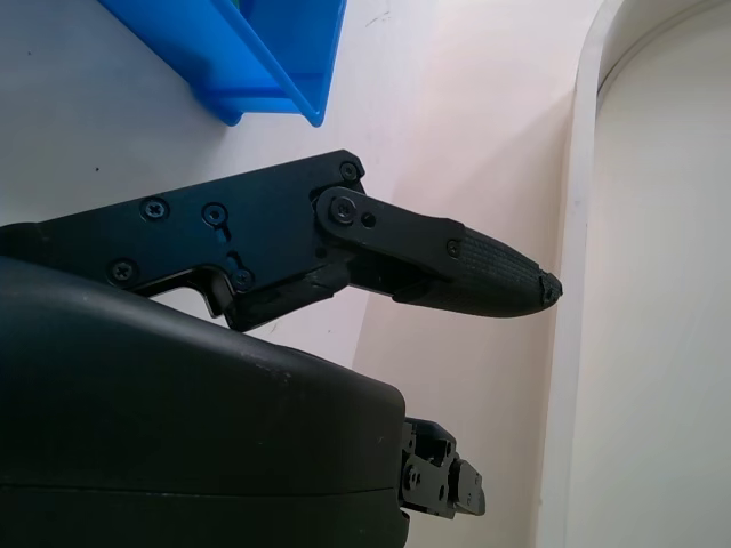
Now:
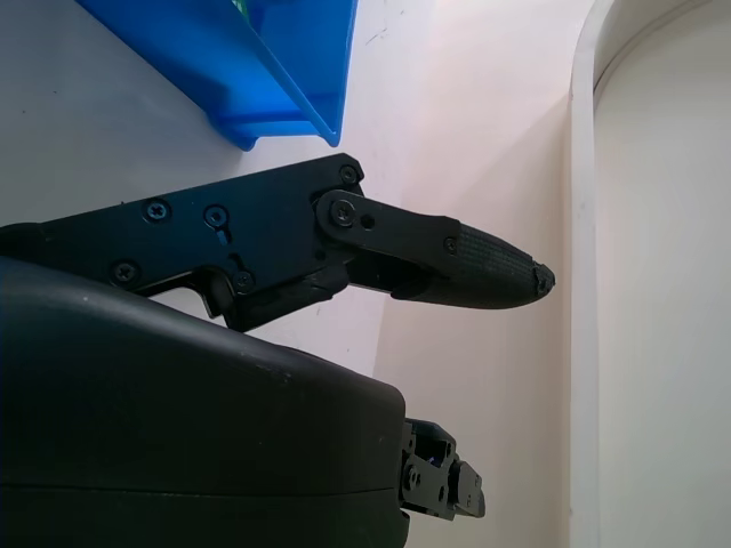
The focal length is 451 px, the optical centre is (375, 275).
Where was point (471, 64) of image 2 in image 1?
[478, 54]
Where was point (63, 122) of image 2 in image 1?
[36, 85]
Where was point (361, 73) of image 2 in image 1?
[360, 56]
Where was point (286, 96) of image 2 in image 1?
[267, 74]
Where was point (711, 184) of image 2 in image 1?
[708, 190]
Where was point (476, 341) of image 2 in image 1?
[463, 333]
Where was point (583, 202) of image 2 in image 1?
[577, 200]
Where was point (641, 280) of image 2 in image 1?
[631, 282]
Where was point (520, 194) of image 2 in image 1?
[517, 189]
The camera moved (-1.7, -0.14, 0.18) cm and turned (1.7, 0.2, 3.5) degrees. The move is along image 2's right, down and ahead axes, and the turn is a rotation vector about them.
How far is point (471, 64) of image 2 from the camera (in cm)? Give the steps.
In image 1: (478, 54)
Lens distortion: small
Corrected for the turn = (478, 54) rotated by (-1.7, -0.2, -3.5) degrees = (462, 65)
Parallax in x = 462 − 471 = -9 px, too small to triangulate
Depth by eye ≈ 90.4 cm
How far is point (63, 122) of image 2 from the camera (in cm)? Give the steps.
In image 1: (36, 85)
Lens distortion: small
Corrected for the turn = (36, 85) rotated by (-1.7, -0.2, -3.5) degrees = (27, 121)
Parallax in x = 27 − 63 = -36 px
Pixels from centre = 27 − 375 = -348 px
Depth = (focal length × move right − pixels from centre × move ahead) ÷ parallax = (451 × (-1.7) − (-348) × 0.18) ÷ (-36) = (-766.7 − (-62.64)) ÷ (-36) = -704.06 ÷ (-36) = 19.6 cm
